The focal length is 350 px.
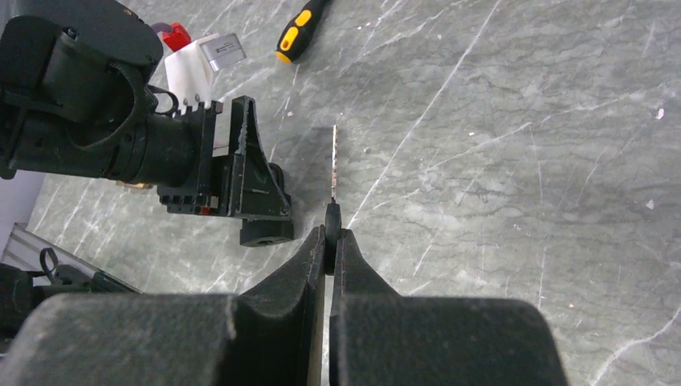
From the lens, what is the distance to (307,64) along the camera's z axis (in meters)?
0.41

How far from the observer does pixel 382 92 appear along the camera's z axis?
1.156 ft

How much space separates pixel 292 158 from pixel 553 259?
0.861ft

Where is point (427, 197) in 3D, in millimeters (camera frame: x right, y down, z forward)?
(71, 5, 309)

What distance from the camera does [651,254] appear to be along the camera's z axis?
0.23 metres

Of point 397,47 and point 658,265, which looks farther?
point 397,47

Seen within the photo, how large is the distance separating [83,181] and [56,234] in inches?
3.84

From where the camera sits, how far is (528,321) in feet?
0.10

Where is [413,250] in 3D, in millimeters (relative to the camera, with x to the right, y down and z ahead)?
(58, 51, 303)

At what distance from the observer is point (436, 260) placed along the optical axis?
29.3 centimetres

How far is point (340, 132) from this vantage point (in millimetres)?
364

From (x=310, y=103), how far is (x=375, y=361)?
14.98 inches

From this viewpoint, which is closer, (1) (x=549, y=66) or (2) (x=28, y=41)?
(2) (x=28, y=41)

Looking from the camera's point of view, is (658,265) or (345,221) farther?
(345,221)

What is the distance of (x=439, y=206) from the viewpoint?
302mm

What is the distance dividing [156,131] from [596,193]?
0.33 m

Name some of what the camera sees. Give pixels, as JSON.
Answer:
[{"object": "key", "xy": [334, 161]}]

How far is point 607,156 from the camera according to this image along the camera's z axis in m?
0.26
